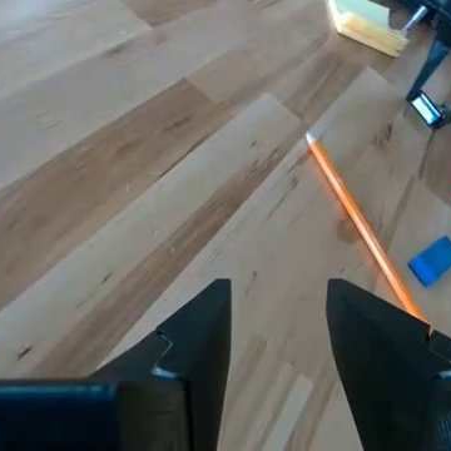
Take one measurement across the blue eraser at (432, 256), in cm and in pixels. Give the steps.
Real size ≈ 2.1 cm
Edge pixels: (425, 248), (445, 272)
Apparent size = √((445 - 425)² + (272 - 248)²) = 31 px
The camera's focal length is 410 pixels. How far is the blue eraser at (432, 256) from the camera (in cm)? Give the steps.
Depth = focal length × real size / apparent size = 410 × 2.1 / 31 = 27.8 cm
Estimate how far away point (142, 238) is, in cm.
20.9
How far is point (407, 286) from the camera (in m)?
0.274
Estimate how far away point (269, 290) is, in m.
0.227
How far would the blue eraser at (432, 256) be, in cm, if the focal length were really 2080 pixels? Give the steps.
Depth = focal length × real size / apparent size = 2080 × 2.1 / 31 = 140.9 cm
